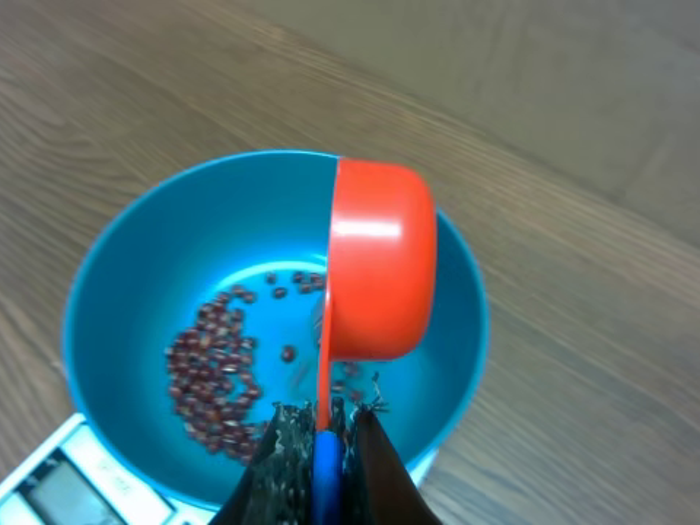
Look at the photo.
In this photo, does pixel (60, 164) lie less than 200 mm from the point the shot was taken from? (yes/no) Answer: no
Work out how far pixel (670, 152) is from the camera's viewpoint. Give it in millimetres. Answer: 345 mm
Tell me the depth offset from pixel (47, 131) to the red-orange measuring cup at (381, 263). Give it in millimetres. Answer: -273 mm
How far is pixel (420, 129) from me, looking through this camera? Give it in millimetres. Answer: 429 mm
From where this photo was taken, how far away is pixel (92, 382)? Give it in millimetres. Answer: 171 mm
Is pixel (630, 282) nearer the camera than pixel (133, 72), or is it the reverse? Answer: pixel (630, 282)
